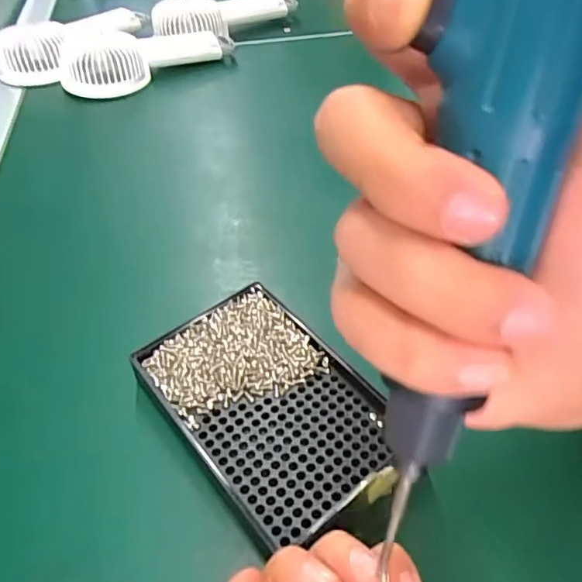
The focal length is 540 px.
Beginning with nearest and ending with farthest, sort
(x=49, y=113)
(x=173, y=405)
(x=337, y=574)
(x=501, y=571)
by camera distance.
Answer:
(x=337, y=574)
(x=501, y=571)
(x=173, y=405)
(x=49, y=113)

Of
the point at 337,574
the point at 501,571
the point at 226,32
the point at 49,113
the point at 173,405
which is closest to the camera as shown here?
the point at 337,574

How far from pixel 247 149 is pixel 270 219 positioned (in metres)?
0.102

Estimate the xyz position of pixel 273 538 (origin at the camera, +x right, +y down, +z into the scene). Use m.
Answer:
(-0.007, 0.108, 0.240)

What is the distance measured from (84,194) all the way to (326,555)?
339mm

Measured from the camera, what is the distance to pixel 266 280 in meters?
0.365

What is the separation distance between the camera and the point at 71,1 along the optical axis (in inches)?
29.96

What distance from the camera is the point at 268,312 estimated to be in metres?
0.317

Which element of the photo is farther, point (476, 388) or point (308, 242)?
point (308, 242)

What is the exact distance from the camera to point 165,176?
0.446m

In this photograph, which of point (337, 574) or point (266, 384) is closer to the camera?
point (337, 574)

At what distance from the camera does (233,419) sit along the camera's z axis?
11.04 inches

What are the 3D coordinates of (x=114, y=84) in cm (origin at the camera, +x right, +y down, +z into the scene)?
(-17.7, -20.8, 53.7)

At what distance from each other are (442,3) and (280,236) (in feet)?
0.964

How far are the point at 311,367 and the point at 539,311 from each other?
189mm

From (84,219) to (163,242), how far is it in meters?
0.072

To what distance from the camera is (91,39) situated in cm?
55.6

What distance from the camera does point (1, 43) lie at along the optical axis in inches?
22.07

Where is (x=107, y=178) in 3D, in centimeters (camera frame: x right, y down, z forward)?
(-15.1, -9.2, 44.2)

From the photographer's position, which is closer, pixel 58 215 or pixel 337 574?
pixel 337 574

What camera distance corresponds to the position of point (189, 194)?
432 millimetres

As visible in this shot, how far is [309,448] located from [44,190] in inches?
12.19

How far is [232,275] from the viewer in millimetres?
370
